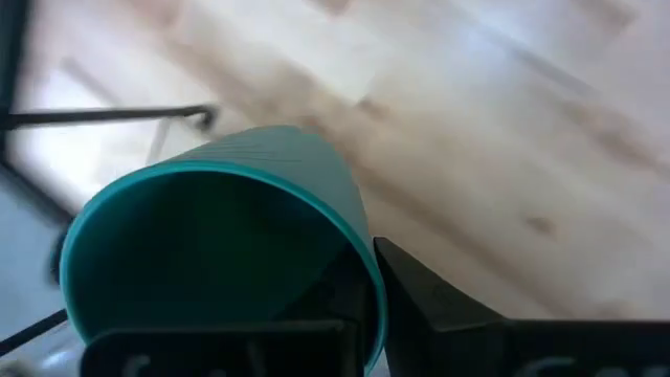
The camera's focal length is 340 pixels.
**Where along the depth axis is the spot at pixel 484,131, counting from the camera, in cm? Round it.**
23 cm

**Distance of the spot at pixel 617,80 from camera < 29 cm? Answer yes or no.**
yes

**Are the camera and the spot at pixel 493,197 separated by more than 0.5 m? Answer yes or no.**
no

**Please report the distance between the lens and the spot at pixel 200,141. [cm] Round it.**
26 cm

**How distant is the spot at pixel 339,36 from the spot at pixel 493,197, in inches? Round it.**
6 in

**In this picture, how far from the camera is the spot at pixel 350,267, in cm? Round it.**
8 cm

